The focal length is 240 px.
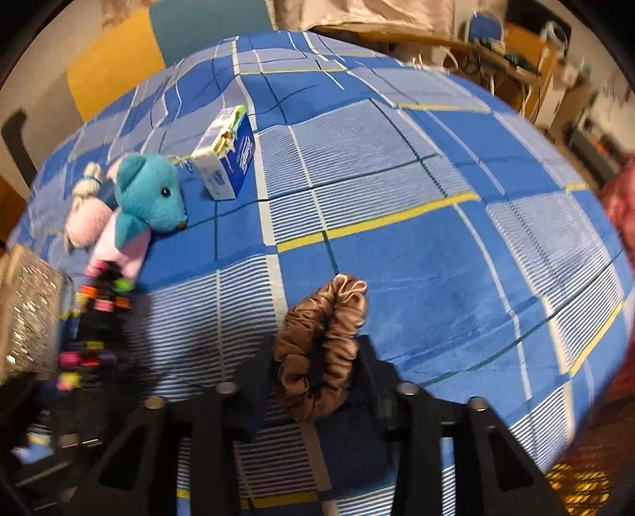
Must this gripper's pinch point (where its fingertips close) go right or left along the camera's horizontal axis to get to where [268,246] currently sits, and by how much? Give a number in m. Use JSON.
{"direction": "left", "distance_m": 0.033}

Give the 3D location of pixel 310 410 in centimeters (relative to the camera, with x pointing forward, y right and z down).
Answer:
(10.1, -0.2, 6.1)

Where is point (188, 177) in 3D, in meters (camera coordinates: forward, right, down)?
(0.211, -0.131, -0.103)

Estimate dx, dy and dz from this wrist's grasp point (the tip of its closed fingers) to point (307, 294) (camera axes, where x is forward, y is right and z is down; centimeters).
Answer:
(1.5, -0.6, -2.6)

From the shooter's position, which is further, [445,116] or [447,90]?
[447,90]

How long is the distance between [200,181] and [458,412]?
25.8cm

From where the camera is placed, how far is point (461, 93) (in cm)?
25.2

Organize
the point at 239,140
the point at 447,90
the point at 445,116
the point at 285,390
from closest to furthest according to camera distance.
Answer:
the point at 285,390
the point at 239,140
the point at 445,116
the point at 447,90

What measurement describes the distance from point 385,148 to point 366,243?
10.3cm

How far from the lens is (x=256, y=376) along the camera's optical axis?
8.5 centimetres

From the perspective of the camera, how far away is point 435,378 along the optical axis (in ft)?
0.371

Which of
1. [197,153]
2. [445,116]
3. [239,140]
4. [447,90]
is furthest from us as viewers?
[447,90]

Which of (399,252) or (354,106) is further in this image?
(354,106)

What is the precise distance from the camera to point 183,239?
0.178 meters

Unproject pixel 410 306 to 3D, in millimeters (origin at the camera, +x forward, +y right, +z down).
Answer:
(132, 54, 16)

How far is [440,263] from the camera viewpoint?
5.54 inches

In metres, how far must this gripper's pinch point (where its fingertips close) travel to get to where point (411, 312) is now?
0.056

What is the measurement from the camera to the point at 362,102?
222mm

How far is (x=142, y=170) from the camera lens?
136 millimetres

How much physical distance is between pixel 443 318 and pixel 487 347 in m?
0.036

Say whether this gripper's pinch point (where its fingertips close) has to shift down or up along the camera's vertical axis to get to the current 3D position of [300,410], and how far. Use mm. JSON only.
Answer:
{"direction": "down", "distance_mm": 25}

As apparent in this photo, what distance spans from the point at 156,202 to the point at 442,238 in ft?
0.692

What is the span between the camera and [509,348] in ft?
0.367

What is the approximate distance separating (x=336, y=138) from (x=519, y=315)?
0.212m

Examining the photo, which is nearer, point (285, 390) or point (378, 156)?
point (285, 390)

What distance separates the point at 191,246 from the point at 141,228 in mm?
47

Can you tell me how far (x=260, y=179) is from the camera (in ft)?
0.640
